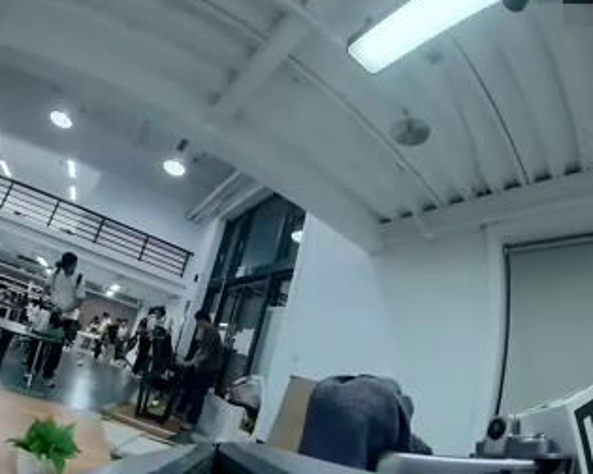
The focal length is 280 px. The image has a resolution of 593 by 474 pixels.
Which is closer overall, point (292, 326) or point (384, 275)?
point (384, 275)

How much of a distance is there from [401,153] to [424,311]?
1292 millimetres

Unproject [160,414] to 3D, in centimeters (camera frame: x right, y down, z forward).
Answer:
(-151.4, 206.7, 261.5)

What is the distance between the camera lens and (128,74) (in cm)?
162.4

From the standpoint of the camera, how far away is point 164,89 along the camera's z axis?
1767 millimetres

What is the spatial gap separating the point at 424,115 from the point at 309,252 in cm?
238.6

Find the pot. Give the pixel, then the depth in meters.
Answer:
(36,463), 0.362 meters

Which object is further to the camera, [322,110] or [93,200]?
[93,200]

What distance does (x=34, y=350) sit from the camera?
2190 millimetres

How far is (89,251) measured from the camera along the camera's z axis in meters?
5.551

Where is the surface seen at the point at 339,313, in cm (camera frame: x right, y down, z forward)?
(48.8, 80.4, 307.5)

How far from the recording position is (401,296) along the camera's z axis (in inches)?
105.11

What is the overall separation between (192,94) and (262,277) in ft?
11.954

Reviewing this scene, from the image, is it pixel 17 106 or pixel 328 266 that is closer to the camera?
pixel 328 266

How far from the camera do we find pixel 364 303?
9.579ft

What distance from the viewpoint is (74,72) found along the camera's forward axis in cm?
144.9

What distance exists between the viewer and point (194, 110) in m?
1.887

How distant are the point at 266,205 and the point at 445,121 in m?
4.837
